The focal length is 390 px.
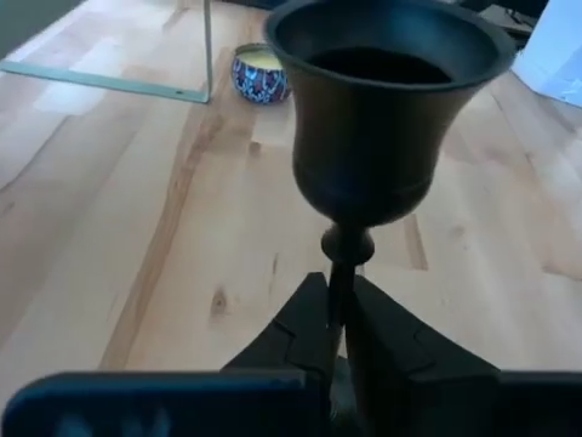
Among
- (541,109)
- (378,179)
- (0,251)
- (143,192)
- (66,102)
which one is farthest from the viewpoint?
(541,109)

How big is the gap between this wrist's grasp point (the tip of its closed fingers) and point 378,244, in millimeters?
161

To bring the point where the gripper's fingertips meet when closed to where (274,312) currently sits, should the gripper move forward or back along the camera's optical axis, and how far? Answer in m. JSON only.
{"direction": "forward", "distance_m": 0.106}

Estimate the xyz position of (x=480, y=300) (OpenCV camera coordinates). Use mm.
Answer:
(119, 51, 243)

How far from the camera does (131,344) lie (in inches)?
7.52

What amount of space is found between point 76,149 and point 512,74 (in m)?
0.534

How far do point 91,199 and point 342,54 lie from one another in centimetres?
21.9

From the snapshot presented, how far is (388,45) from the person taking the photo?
85mm

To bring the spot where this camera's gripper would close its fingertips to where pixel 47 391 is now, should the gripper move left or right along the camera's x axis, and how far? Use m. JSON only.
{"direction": "left", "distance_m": 0.035}

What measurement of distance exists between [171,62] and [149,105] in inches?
3.31

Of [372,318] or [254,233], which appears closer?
[372,318]

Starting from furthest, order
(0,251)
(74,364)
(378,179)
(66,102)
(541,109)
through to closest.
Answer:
(541,109) > (66,102) > (0,251) > (74,364) > (378,179)

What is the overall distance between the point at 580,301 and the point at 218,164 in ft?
0.880

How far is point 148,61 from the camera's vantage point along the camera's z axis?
1.285 feet

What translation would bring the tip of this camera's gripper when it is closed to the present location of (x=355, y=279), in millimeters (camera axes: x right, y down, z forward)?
(4, -4, -9)

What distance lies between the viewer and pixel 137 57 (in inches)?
15.52

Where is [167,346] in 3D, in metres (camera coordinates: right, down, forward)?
(-0.060, 0.063, 0.193)

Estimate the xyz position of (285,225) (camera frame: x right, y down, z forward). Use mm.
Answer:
(-3, 4, 262)

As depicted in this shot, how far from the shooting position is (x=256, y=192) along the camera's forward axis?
0.923ft

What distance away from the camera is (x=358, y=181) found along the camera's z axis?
0.239ft

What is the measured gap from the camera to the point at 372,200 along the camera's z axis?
2.94 inches

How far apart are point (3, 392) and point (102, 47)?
342 mm

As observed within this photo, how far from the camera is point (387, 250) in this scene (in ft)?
0.854

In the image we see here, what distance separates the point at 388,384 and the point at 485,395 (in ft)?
0.099

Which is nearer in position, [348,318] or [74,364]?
[348,318]

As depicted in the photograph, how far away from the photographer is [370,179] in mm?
72

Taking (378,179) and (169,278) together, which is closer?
(378,179)
